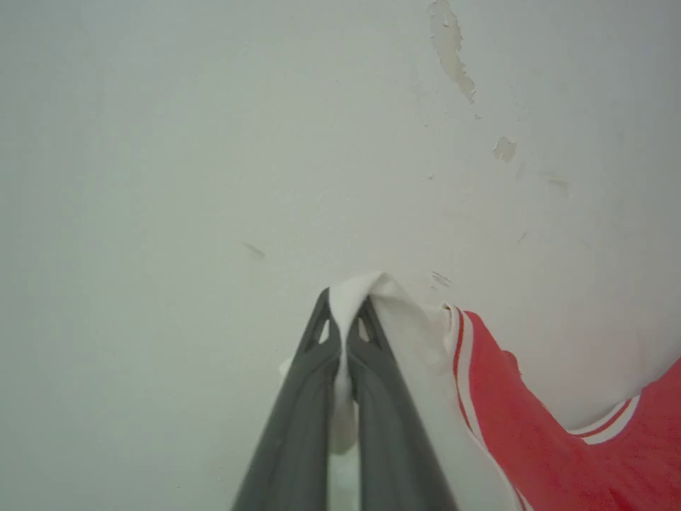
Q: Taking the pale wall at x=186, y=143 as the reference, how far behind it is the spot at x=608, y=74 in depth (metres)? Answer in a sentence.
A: Taking the pale wall at x=186, y=143 as the reference, the spot at x=608, y=74 is farther away by 0.057 m.
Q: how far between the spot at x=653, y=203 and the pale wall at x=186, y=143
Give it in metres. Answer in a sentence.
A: The direct distance between the spot at x=653, y=203 and the pale wall at x=186, y=143 works out to 0.359 m.
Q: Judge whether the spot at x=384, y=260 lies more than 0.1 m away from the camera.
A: yes
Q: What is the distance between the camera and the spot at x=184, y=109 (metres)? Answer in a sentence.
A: The range from the camera to the spot at x=184, y=109 is 0.217 m.
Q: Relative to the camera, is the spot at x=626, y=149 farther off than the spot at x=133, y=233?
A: yes
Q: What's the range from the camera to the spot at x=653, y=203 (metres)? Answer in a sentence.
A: The z-distance from the camera to the spot at x=653, y=203 is 0.271 m.
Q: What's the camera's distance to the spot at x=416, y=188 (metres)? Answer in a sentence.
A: Seen from the camera, the spot at x=416, y=188 lies at a depth of 0.254 m.
